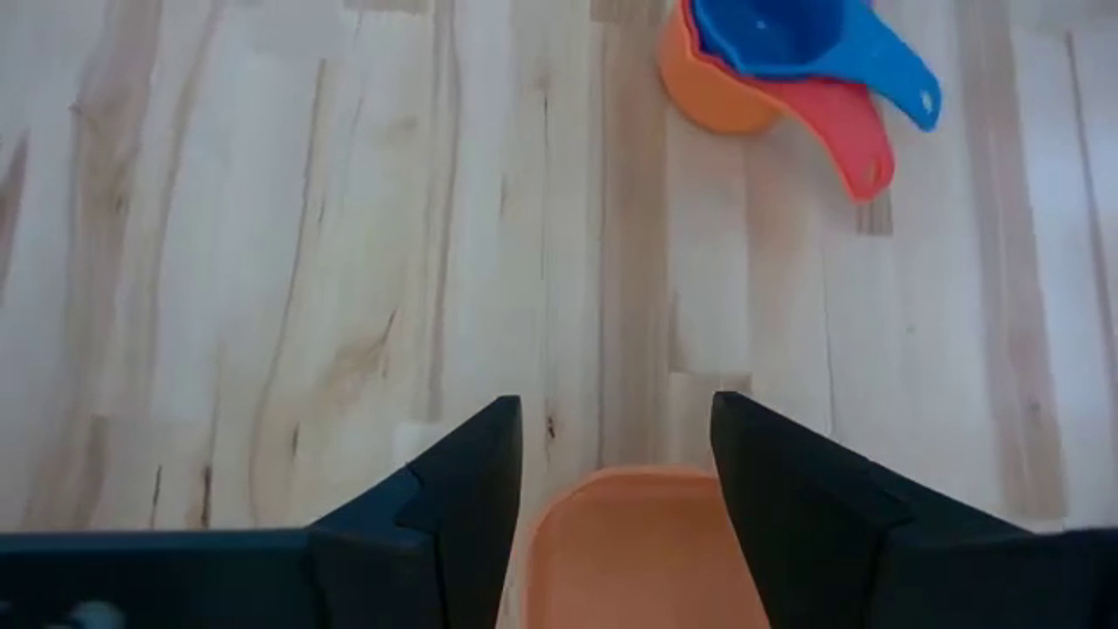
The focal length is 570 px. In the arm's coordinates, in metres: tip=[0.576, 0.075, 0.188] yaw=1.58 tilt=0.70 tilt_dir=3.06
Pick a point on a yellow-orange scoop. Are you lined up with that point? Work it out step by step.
Yellow-orange scoop: at (736, 103)
Spot straight below the gripper: (560, 483)
Gap right in the picture ~ 0.086 m
Gap up in the picture ~ 0.183 m
Picture right, in the arm's axes = (cos(yaw), sin(yaw)) = (cos(1.58), sin(1.58)) = (-0.009, 1.000)
Picture up, in the arm's axes = (-sin(yaw), cos(yaw)) = (-1.000, -0.009)
Move = gap right * picture right + gap up * picture up = 0.086 * (-0.009, 1.000) + 0.183 * (-1.000, -0.009) = (-0.184, 0.084) m
Target = tip + move = (0.576, 0.075) + (-0.184, 0.084) = (0.392, 0.159) m
Length of the move = sqrt((-0.184)**2 + 0.084**2) = 0.202 m
Lined up (within 0.02 m)? 0.202 >= 0.02, so no
